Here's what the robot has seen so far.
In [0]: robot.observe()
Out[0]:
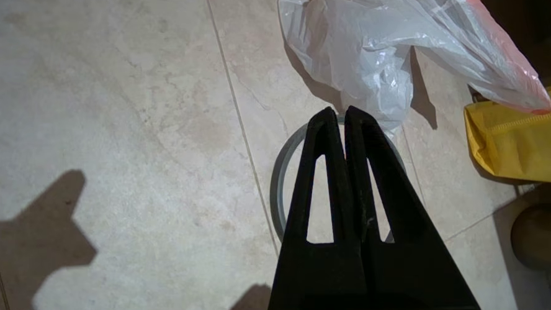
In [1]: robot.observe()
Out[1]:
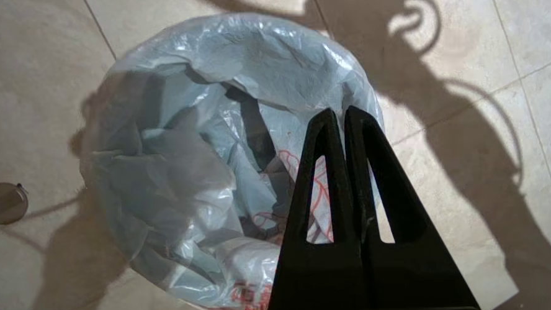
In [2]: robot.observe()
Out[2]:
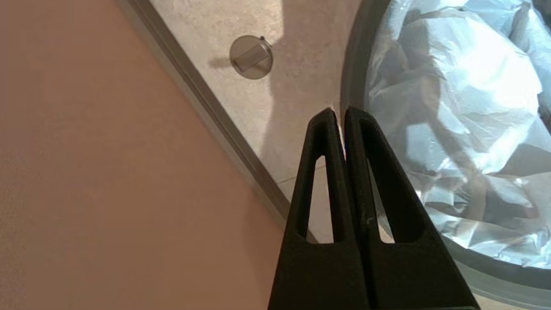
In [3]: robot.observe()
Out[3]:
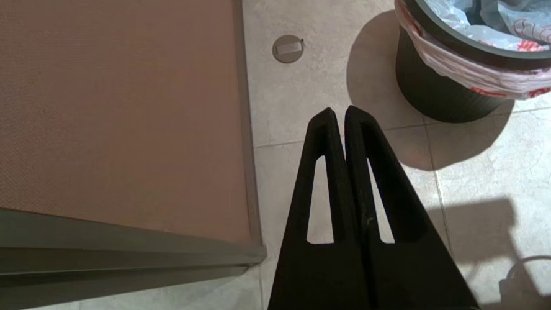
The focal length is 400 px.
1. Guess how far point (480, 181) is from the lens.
It's 63.4 centimetres away.
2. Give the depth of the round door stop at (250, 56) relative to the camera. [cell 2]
It's 53.8 centimetres away.
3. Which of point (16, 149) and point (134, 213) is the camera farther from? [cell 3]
I'd go with point (134, 213).
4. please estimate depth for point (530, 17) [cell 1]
Around 67.1 centimetres.
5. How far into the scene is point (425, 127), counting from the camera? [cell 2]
That's 23.1 centimetres.
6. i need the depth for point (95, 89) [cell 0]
I'd estimate 49.4 centimetres.
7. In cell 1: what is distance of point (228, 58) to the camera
36.5 centimetres or so.
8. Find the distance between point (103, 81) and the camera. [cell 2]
About 44.4 centimetres from the camera.
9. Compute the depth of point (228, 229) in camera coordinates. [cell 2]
51.8 centimetres from the camera.
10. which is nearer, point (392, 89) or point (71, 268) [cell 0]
Pretty sure it's point (71, 268).
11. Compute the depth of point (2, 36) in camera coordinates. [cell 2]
It's about 37.0 centimetres away.
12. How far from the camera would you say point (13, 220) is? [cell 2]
Its depth is about 32.8 centimetres.
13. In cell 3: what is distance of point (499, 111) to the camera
I'd estimate 65.4 centimetres.
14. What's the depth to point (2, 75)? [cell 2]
It's about 35.9 centimetres away.
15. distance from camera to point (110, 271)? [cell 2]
About 37.5 centimetres.
